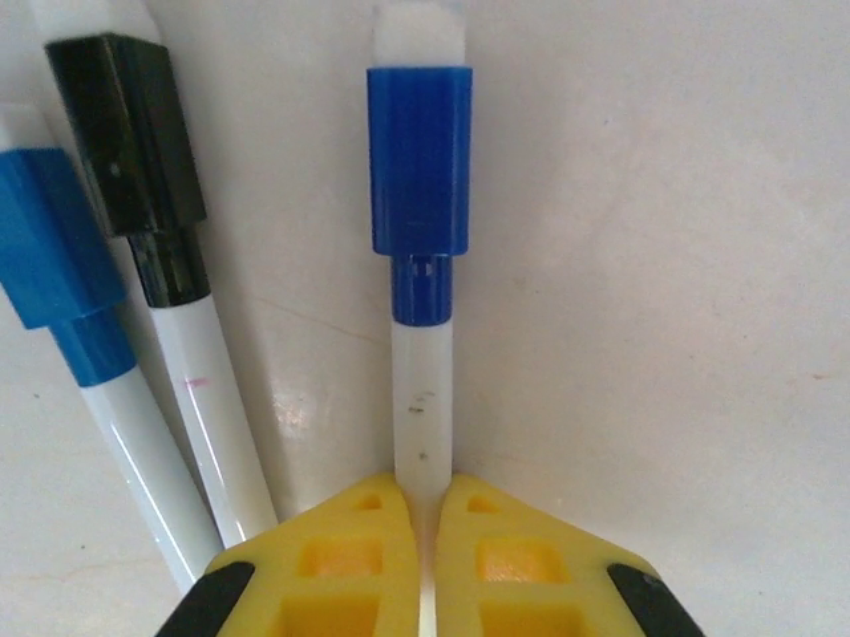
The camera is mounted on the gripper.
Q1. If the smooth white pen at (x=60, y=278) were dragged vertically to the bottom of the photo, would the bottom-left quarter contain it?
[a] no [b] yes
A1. [b]

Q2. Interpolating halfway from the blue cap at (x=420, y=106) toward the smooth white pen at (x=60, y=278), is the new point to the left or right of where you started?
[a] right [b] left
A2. [b]

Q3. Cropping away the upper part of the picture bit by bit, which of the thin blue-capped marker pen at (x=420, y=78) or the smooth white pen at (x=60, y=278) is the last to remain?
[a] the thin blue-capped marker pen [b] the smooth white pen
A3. [b]

